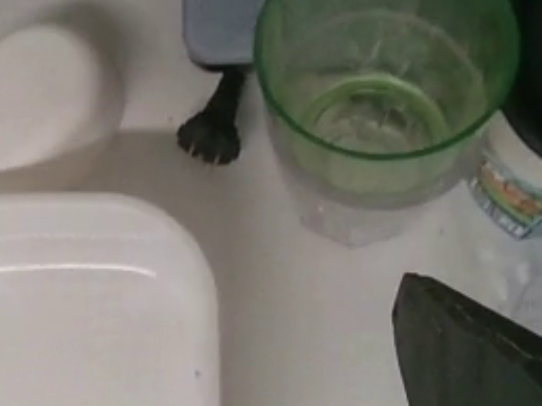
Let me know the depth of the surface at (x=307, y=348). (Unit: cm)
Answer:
37.3
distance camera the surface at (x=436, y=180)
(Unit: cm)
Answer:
28.8
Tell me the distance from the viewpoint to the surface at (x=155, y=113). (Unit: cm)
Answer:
40.8
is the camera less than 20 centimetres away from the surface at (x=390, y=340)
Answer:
no
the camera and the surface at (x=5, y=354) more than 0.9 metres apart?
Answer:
no
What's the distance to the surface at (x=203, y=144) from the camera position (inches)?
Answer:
14.9
